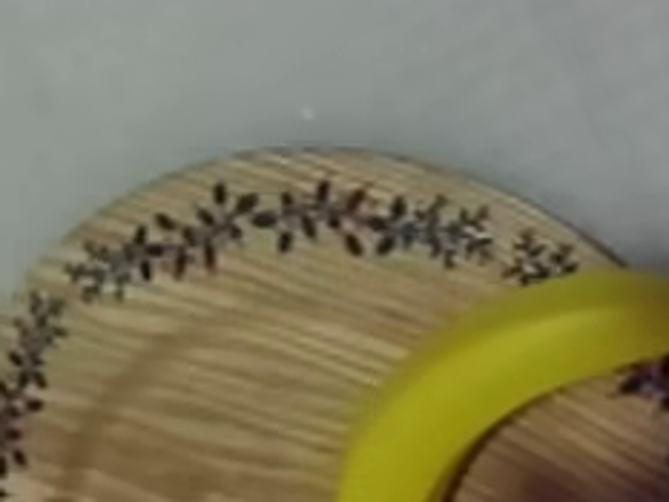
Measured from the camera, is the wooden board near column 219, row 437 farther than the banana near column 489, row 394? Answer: Yes
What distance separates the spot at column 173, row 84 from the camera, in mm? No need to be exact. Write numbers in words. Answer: Three hundred fifty millimetres
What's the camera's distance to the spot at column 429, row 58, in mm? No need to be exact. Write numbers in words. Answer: Three hundred twenty millimetres
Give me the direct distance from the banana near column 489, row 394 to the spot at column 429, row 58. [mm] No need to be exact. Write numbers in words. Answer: Ninety-eight millimetres
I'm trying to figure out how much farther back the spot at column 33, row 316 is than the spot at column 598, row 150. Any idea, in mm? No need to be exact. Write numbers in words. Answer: Fifty-nine millimetres
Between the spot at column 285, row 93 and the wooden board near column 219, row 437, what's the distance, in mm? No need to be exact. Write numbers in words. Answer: One hundred eleven millimetres
